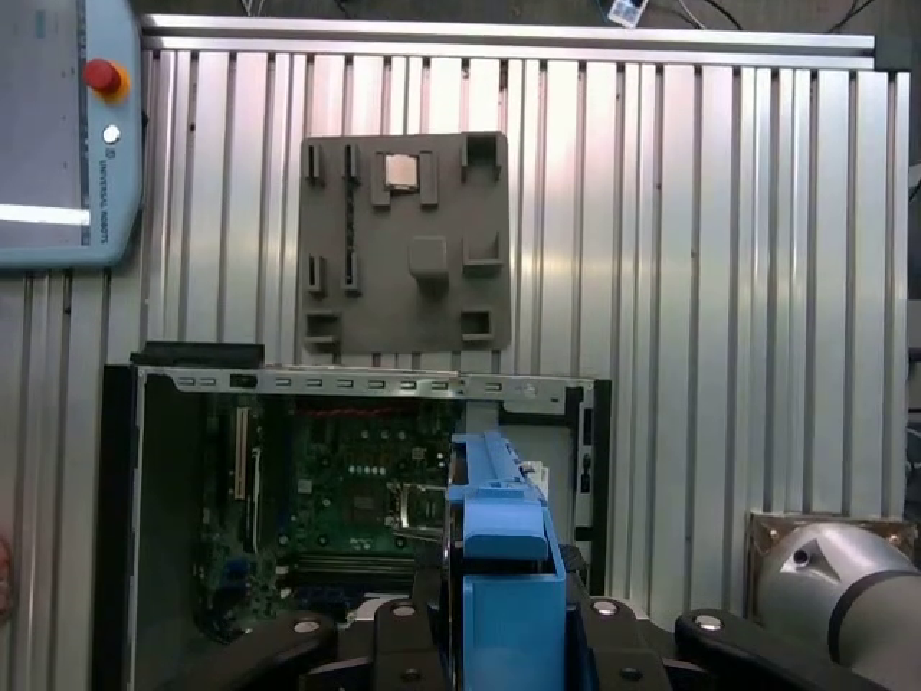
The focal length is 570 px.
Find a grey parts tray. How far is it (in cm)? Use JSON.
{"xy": [405, 215], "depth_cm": 57.0}
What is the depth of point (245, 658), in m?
0.10
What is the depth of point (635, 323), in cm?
57.8
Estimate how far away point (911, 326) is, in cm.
59.7
